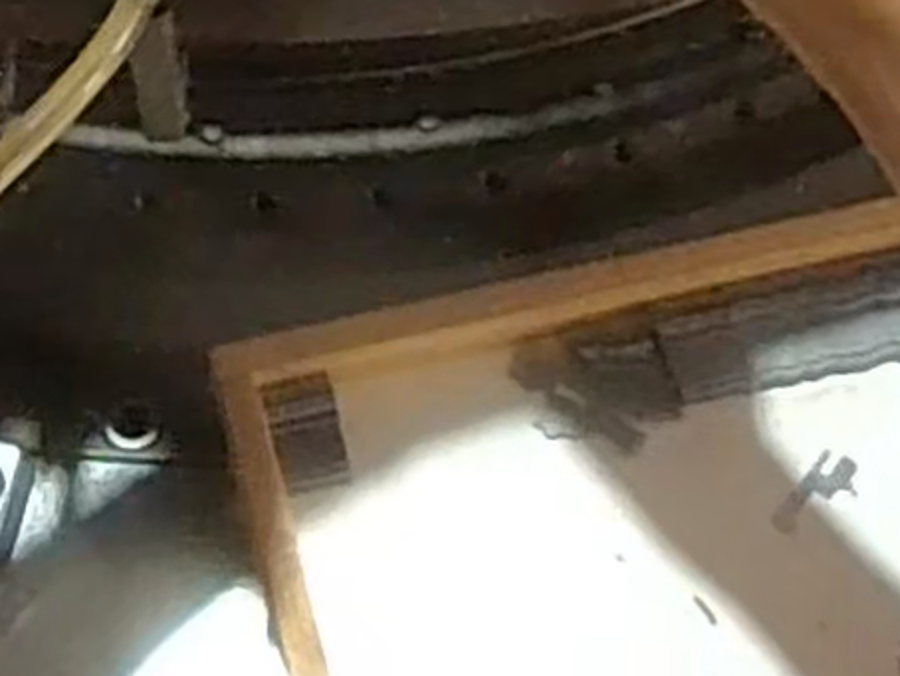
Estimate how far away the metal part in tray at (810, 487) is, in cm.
46.5
